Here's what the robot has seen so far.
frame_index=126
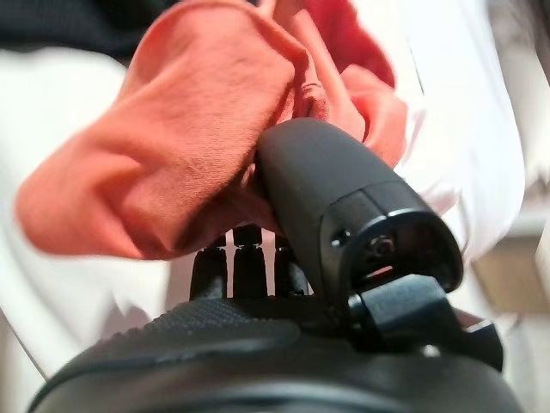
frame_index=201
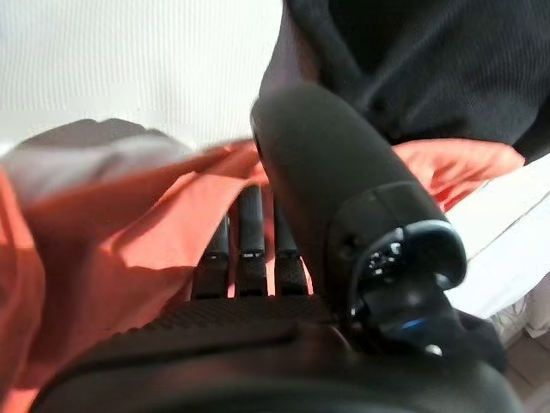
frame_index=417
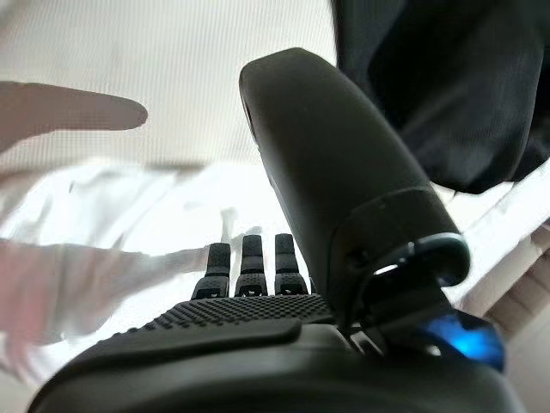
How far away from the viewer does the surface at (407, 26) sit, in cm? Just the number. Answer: 21.1
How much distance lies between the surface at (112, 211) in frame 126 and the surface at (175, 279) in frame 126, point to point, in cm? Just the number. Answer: 21.2
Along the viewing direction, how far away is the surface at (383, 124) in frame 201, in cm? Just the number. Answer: 18.1
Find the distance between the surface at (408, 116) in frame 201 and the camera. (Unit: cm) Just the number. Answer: 18.4
